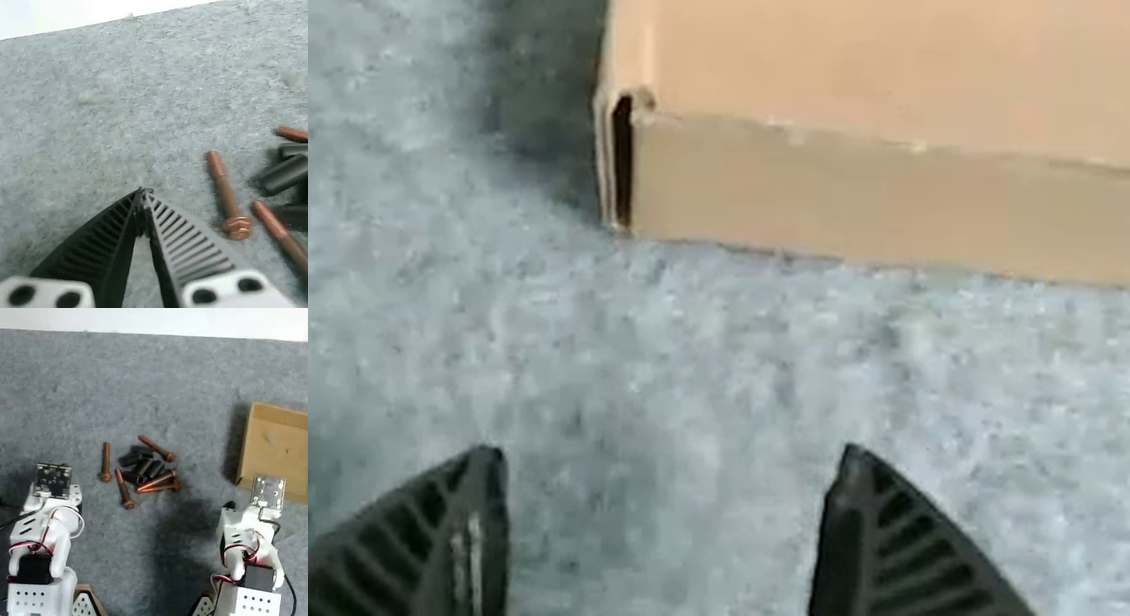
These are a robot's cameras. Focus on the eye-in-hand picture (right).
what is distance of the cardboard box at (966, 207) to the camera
The cardboard box at (966, 207) sits about 15.0 cm away.
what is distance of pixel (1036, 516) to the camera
Pixel (1036, 516) sits about 16.1 cm away.
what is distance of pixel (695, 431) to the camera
Pixel (695, 431) sits about 16.0 cm away.
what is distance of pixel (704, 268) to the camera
Pixel (704, 268) sits about 16.9 cm away.
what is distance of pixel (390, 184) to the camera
Pixel (390, 184) sits about 16.9 cm away.
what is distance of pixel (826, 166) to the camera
Pixel (826, 166) sits about 14.1 cm away.
